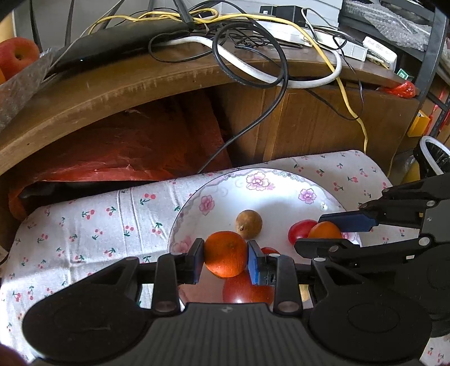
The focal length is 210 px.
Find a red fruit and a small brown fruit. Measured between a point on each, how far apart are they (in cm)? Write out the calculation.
Red fruit: pixel (244, 290), depth ≈ 13.8 cm
Small brown fruit: pixel (249, 224), depth ≈ 19.5 cm
Gap across the image ≈ 4.1 cm
Depth gap = 19.5 − 13.8 = 5.7 cm
Total distance = √(gap across the image² + depth gap²) = √(4.1² + 5.7²) = 7.0 cm
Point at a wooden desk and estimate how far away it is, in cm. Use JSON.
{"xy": [140, 84], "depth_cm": 12.7}
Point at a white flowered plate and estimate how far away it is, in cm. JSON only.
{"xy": [253, 183], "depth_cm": 22.8}
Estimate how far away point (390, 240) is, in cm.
20.4
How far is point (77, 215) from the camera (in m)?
0.206
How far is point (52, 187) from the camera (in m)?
0.202
